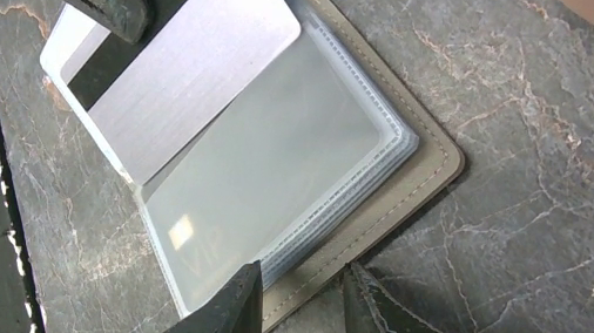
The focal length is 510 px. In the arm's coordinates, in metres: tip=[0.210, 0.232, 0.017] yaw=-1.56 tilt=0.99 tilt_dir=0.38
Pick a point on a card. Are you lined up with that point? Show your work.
Card: at (182, 56)
Spot straight below the gripper: (320, 270)
Error right in the image ~ -0.044 m
Error up in the image ~ 0.070 m
Image right, in the arm's axes = (cos(yaw), sin(yaw)) = (cos(-1.56), sin(-1.56)) = (0.011, -1.000)
Image up, in the arm's axes = (-sin(yaw), cos(yaw)) = (1.000, 0.011)
Move = error right * image right + error up * image up = -0.044 * (0.011, -1.000) + 0.070 * (1.000, 0.011) = (0.070, 0.045) m
New position = tip + move = (0.210, 0.232) + (0.070, 0.045) = (0.280, 0.277) m
Length of the move = sqrt(0.070**2 + 0.045**2) = 0.083 m
Lined up (within 0.02 m)? 0.083 >= 0.02, so no
